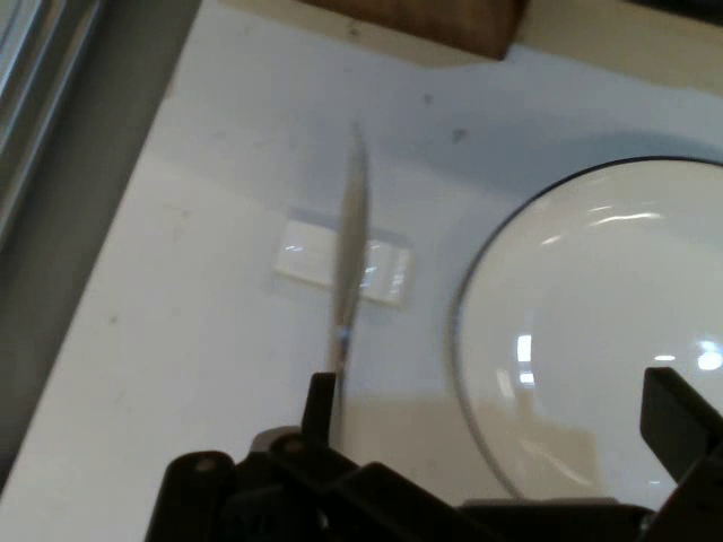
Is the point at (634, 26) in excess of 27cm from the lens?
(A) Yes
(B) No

A

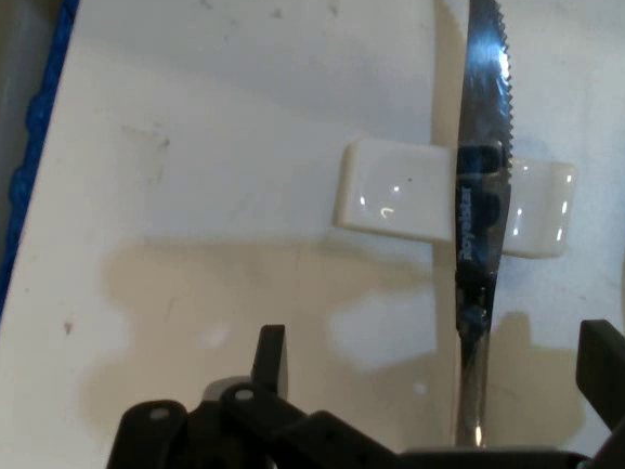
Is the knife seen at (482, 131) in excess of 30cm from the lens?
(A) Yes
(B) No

B

